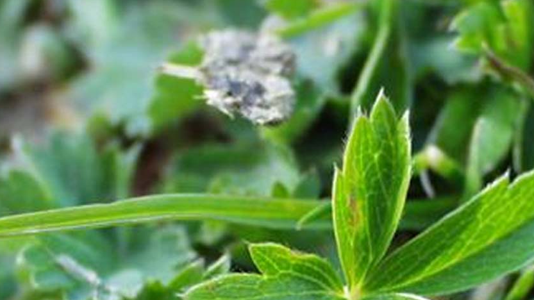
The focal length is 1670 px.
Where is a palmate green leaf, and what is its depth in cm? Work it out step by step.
Position in the image: (86, 250)
Opposite edges: (16, 156), (146, 285)
Size in the image = √((146 - 16)² + (285 - 156)²) = 183 px
True size ≈ 1.7 cm
Depth = focal length × true size / size in the image = 1670 × 1.7 / 183 = 15.5 cm
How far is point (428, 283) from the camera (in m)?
0.13
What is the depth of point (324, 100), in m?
0.16
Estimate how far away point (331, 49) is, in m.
0.16
